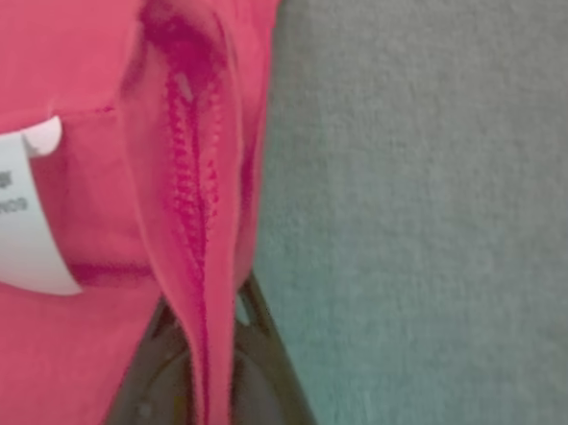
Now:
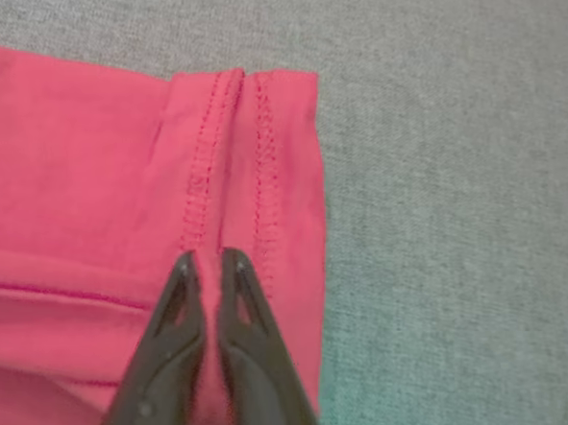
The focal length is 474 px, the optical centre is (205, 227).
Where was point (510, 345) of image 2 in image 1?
[558, 68]
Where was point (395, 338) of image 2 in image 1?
[459, 69]
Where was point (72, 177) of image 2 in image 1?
out of view
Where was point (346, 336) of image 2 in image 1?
[418, 71]
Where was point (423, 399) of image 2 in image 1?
[488, 113]
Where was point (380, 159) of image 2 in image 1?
out of view
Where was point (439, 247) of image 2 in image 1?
out of view
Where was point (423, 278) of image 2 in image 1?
[476, 23]
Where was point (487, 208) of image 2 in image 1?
out of view
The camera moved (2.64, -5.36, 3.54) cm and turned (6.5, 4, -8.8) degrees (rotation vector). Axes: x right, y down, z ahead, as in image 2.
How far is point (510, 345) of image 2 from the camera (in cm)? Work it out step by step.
Same point in image 1: (558, 68)
Lens distortion: too large to triangulate
Depth ≈ 14.0 cm
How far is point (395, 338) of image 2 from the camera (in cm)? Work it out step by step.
Same point in image 1: (459, 69)
Lens distortion: small
With the camera's turn undone = (459, 69) rotated by (-6.5, -4, 8.8) degrees = (428, 166)
Parallax in y = 166 − 338 = -172 px
Pixels from centre = 166 − 227 = -61 px
Depth = (focal length × move down − pixels from centre × move ahead) / parallax = (474 × (-5.36) − (-61) × 3.54) / (-172) = (-2540.64 − (-215.94)) / (-172) = -2324.7 / (-172) = 13.5 cm
